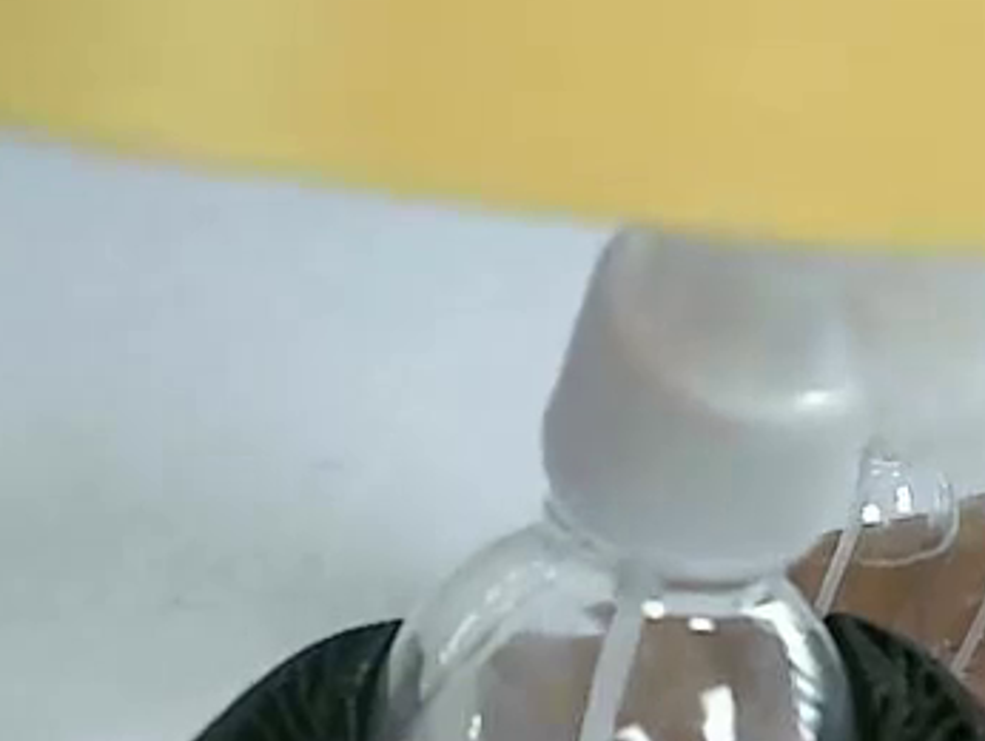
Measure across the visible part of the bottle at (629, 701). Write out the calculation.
True size ≈ 4.1 cm
Edges: (389, 670), (852, 730)
Size in pixels = √((852 - 389)² + (730 - 670)²) = 467 px
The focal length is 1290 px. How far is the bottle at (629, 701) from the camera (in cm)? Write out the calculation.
Distance = focal length × true size / size in pixels = 1290 × 4.1 / 467 = 11.3 cm
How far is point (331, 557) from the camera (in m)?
0.388
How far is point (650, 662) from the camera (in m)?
0.107
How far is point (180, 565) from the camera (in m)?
0.381
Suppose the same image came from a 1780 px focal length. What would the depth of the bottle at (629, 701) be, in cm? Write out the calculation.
Distance = focal length × true size / size in pixels = 1780 × 4.1 / 467 = 15.6 cm
